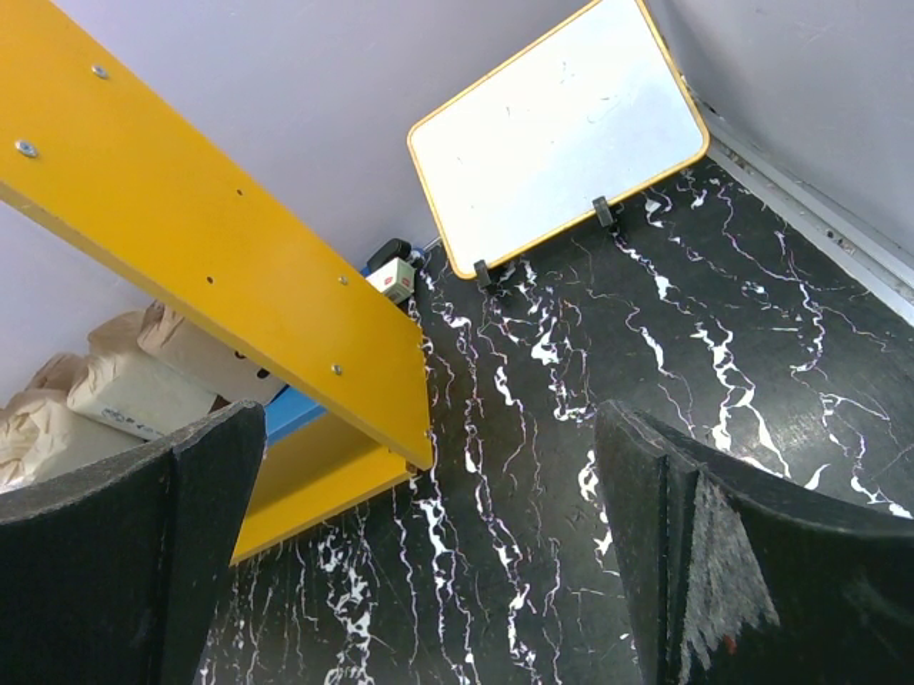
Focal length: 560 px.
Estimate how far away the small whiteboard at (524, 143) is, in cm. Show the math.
Real size ≈ 29.2 cm
Opposite edges: (427, 195), (672, 66)
Size in the image = √((672 - 427)² + (195 - 66)²) = 277 px
Distance = focal length × real size / size in the image = 560 × 29.2 / 277 = 59.0 cm
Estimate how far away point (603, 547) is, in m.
0.409
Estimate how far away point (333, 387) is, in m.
0.479
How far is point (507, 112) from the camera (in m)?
0.628
